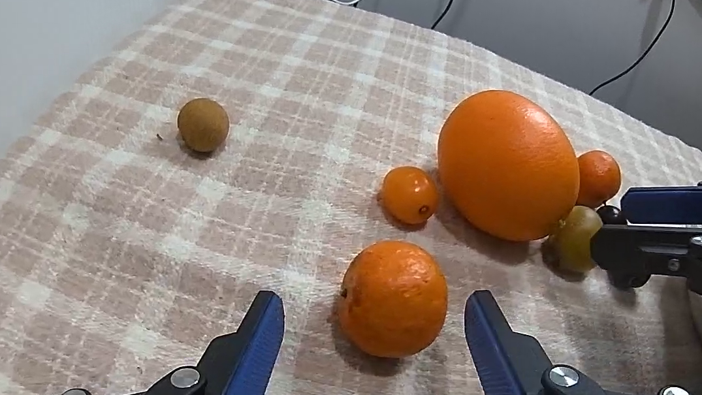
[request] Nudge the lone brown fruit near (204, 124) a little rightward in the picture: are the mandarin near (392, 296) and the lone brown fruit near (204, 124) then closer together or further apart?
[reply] Closer together
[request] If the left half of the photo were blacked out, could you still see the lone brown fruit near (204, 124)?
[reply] No
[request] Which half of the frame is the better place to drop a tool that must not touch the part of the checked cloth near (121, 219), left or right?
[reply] Right
